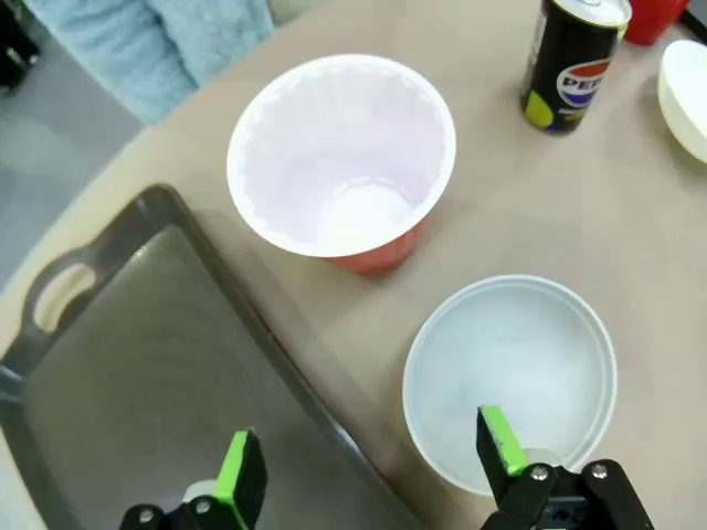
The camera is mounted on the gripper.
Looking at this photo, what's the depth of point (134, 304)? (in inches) Point (134, 304) has a depth from the camera of 10 inches.
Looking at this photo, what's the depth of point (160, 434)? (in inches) Point (160, 434) has a depth from the camera of 9 inches.
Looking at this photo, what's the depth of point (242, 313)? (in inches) Point (242, 313) has a depth from the camera of 9 inches.
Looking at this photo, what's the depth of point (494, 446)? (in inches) Point (494, 446) has a depth from the camera of 4 inches.
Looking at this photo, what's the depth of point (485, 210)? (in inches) Point (485, 210) has a depth from the camera of 10 inches.
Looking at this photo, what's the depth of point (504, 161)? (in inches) Point (504, 161) has a depth from the camera of 10 inches.
